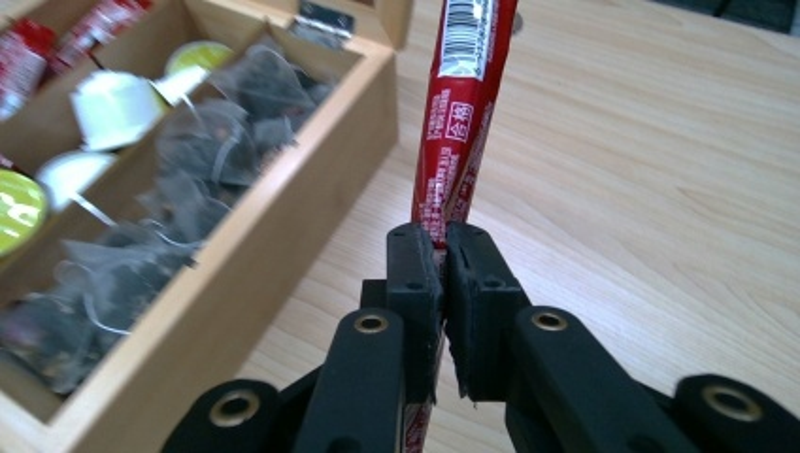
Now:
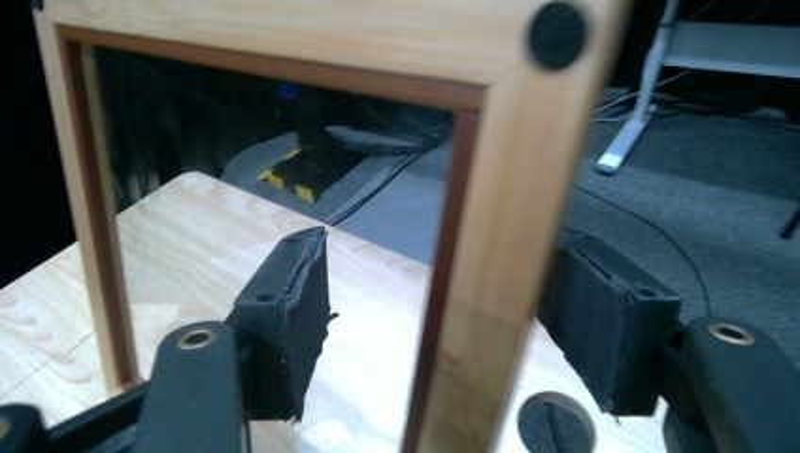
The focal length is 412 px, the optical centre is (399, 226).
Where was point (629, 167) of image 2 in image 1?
out of view
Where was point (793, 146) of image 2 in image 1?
out of view
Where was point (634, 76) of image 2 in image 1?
out of view
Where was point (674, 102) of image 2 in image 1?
out of view
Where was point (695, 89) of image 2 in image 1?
out of view
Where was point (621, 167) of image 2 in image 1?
out of view
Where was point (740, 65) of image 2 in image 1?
out of view
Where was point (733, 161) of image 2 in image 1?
out of view
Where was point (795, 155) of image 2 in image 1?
out of view
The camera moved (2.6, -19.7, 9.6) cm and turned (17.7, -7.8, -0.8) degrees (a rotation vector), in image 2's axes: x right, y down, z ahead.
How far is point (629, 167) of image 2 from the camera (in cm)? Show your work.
Same point in image 1: out of view, so can't triangulate
Depth by eye ≈ 144.2 cm
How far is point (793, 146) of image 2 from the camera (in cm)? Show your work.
Same point in image 1: out of view, so can't triangulate
Depth by eye ≈ 141.3 cm
